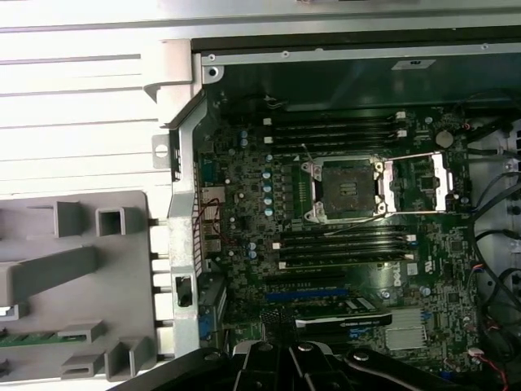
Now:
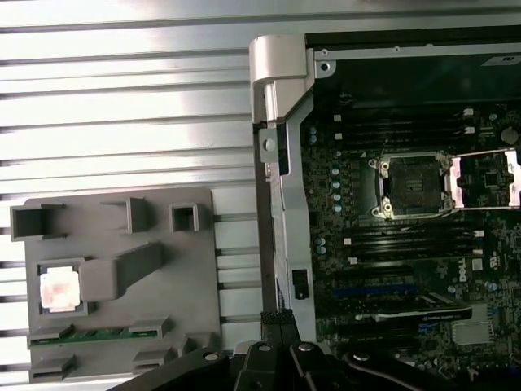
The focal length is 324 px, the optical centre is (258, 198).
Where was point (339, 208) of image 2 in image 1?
[270, 212]
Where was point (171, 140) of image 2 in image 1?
[107, 144]
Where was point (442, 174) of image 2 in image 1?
[376, 178]
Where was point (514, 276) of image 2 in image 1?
[449, 281]
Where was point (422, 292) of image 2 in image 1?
[351, 297]
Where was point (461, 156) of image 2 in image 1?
[393, 160]
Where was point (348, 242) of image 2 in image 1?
[277, 246]
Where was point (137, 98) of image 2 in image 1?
[73, 102]
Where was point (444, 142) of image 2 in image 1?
[379, 146]
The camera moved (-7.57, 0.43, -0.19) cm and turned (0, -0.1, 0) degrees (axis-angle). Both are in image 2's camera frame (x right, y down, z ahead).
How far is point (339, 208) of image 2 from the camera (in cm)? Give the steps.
Same point in image 1: (270, 212)
Lens distortion: small
Without the rotation = (270, 212) rotated by (0, 0.1, 0) degrees = (271, 212)
Parallax in x = 271 - 339 = -68 px
Pixels from centre = 271 - 258 = 13 px
Depth = (focal length * move right - pixels from centre * move ahead) / parallax = (324 * (-7.57) - 13 * (-0.19)) / (-68) = (-2452.68 - (-2.47)) / (-68) = -2450.21 / (-68) = 36.0 cm
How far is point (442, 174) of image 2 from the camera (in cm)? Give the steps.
Same point in image 1: (376, 178)
Lens distortion: small
Without the rotation = (376, 178) rotated by (0, 0.1, 0) degrees = (377, 178)
Parallax in x = 377 - 442 = -65 px
Pixels from centre = 377 - 258 = 119 px
Depth = (focal length * move right - pixels from centre * move ahead) / parallax = (324 * (-7.57) - 119 * (-0.19)) / (-65) = (-2452.68 - (-22.61)) / (-65) = -2430.07 / (-65) = 37.4 cm
